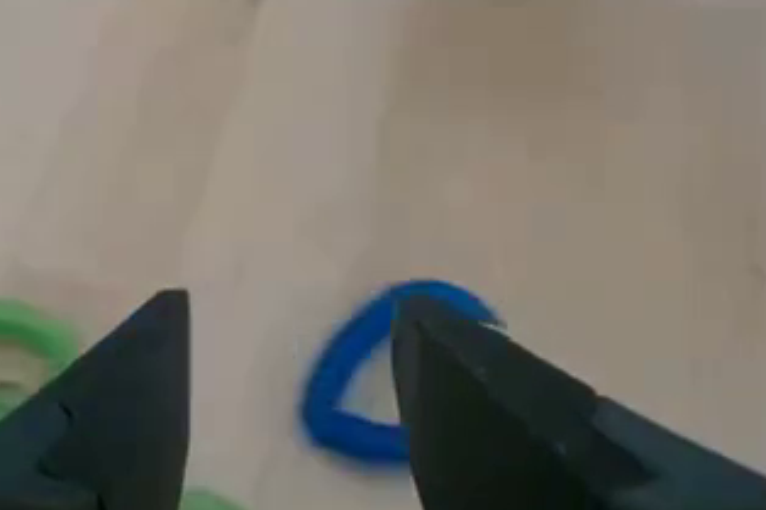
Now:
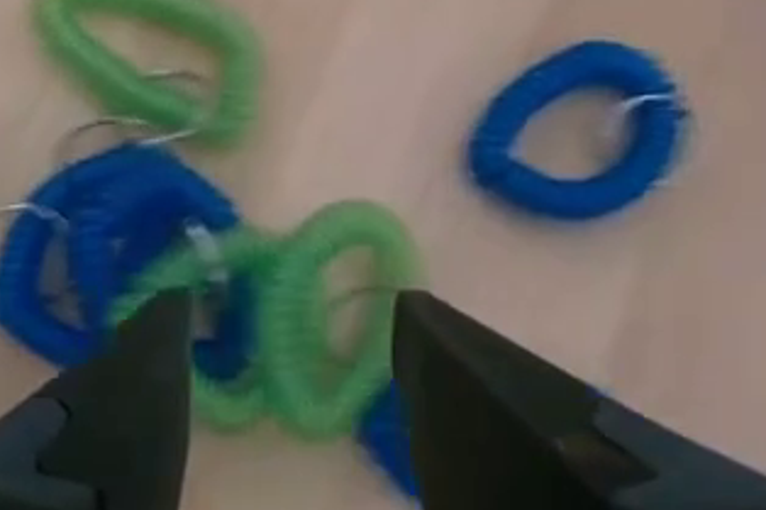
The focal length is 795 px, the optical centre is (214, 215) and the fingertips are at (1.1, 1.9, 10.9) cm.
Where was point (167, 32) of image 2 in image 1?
out of view
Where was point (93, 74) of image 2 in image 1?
out of view
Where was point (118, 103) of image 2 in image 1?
out of view
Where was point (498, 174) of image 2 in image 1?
[334, 431]
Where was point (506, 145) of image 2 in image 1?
[337, 401]
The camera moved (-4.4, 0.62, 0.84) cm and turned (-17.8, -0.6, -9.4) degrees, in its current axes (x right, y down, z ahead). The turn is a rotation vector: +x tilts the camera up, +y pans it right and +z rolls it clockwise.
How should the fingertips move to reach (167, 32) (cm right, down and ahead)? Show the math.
In image 1: out of view, so can't triangulate
Depth by eye ~ 19.9 cm
Right of the camera = (x - centre x) * depth / focal length = (167 - 214) * 19.9 / 795 = -1.2 cm
Down from the camera = (y - centre y) * depth / focal length = (32 - 215) * 19.9 / 795 = -4.6 cm
From the fingertips = (right, down, depth) - fingertips = (-1.2, -4.6, 19.9) - (1.1, 1.9, 10.9) = (-2.3, -6.5, 9.0) cm
Between the fingers? no
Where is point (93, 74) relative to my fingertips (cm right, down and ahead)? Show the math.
In image 1: out of view, so can't triangulate
Depth by eye ~ 18.9 cm
Right of the camera = (x - centre x) * depth / focal length = (93 - 214) * 18.9 / 795 = -2.9 cm
Down from the camera = (y - centre y) * depth / focal length = (74 - 215) * 18.9 / 795 = -3.4 cm
From the fingertips = (right, down, depth) - fingertips = (-2.9, -3.4, 18.9) - (1.1, 1.9, 10.9) = (-4.0, -5.3, 8.0) cm
Between the fingers? no
